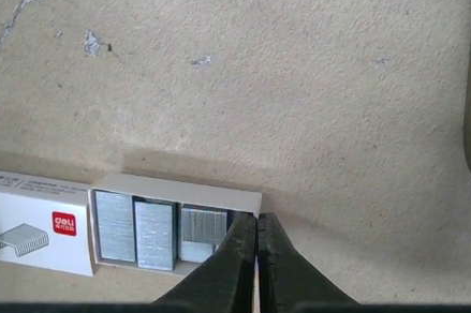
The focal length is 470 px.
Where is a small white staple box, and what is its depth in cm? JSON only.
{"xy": [27, 208], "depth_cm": 15.7}
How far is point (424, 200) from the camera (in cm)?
15.4
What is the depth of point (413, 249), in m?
0.162
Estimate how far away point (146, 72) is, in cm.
15.1
